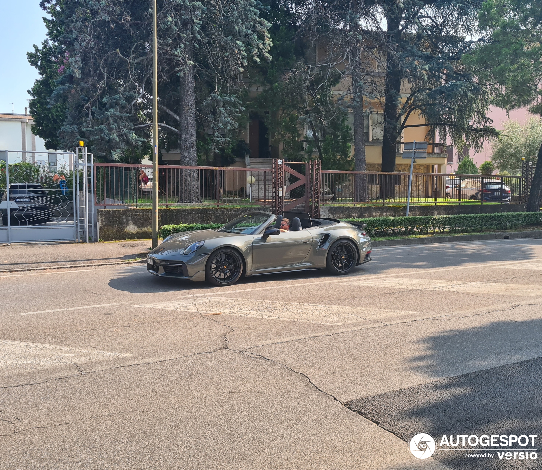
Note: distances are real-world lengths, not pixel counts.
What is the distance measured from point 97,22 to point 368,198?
13457mm

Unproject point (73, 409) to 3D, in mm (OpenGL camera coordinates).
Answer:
(-1531, -1349, -3785)

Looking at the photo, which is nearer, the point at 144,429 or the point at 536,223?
the point at 144,429

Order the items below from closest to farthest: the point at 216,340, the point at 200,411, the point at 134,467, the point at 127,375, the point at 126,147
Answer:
the point at 134,467 → the point at 200,411 → the point at 127,375 → the point at 216,340 → the point at 126,147

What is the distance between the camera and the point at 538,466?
3.13 metres

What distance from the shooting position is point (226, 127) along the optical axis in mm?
22422

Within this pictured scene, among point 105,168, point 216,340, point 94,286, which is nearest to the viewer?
point 216,340

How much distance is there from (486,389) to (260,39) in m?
22.0

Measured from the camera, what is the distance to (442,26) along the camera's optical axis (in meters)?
25.6

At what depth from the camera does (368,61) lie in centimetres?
2605

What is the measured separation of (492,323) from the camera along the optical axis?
6344 mm

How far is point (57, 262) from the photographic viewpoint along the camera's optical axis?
11312mm

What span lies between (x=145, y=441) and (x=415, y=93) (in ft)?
82.1

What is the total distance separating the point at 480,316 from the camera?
672 centimetres

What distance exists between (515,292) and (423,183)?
14030mm

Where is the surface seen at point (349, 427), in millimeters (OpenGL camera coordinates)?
(569, -1401, -3551)

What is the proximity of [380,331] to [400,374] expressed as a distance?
1.39m

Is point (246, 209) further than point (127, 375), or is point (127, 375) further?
point (246, 209)

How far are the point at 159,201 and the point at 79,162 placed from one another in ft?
9.15

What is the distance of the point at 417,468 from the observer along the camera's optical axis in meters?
3.11

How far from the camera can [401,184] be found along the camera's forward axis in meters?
21.1

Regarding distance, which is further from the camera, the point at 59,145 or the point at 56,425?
the point at 59,145

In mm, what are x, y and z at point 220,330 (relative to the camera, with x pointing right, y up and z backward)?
(-622, -1164, -5977)
